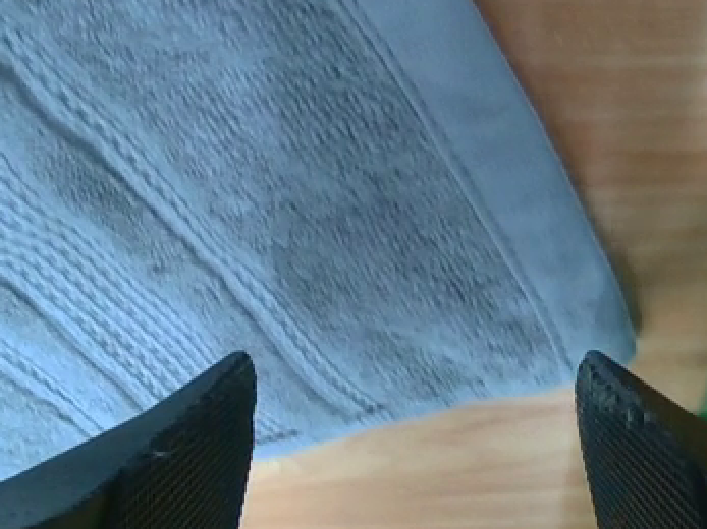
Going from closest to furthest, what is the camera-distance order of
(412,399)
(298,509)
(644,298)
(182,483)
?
1. (182,483)
2. (644,298)
3. (412,399)
4. (298,509)

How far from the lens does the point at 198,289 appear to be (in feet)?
0.55

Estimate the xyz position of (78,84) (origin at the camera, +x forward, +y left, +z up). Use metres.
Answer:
(0.134, 0.045, 0.030)

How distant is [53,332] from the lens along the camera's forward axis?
0.18 m

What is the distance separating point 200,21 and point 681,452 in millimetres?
93

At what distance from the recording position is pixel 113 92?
135 millimetres

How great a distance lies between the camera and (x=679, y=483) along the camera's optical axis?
0.289ft

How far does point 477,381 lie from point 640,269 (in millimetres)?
47

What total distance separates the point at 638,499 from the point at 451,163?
0.208ft

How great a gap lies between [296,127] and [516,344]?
0.07 meters

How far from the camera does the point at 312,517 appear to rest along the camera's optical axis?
0.745 ft

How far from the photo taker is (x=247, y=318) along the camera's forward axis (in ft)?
0.56

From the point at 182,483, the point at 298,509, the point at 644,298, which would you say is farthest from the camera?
the point at 298,509

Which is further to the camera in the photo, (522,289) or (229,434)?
(522,289)

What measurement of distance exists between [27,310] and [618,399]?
4.92 inches

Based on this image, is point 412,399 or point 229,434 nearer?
point 229,434

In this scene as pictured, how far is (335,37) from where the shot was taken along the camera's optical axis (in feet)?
0.41

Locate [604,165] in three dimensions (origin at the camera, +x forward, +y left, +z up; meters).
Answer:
(0.134, -0.044, 0.017)

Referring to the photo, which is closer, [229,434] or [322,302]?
[229,434]

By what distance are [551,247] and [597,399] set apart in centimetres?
3.2

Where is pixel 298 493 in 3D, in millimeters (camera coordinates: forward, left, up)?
(219, 15, -63)

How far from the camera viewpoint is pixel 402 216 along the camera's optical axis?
147 mm

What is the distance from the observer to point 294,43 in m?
0.12
